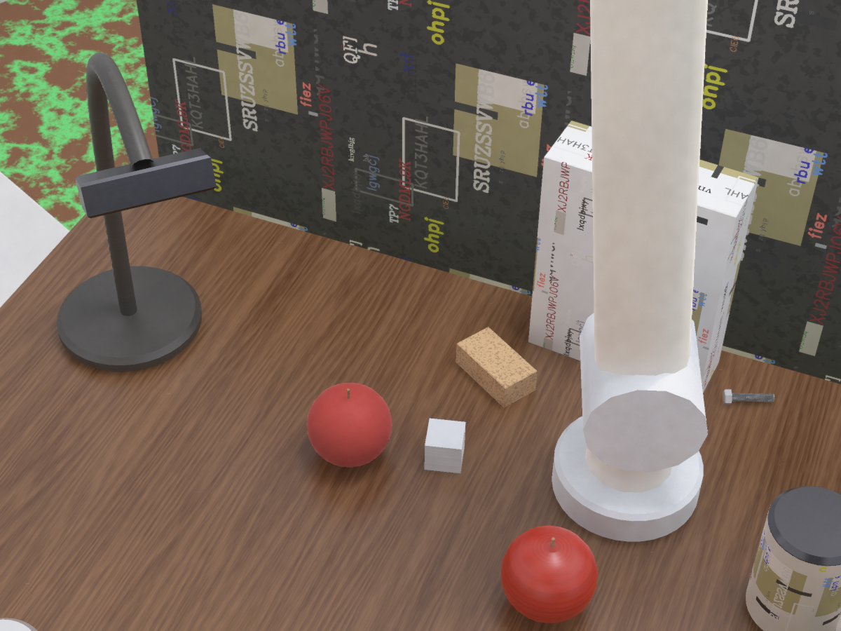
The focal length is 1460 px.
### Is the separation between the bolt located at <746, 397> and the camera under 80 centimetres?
No.

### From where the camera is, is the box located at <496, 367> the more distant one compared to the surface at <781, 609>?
Yes.

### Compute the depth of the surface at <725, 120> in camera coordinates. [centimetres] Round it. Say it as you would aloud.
One hundred thirty-one centimetres.

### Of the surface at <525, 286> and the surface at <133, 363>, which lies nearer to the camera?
The surface at <133, 363>.

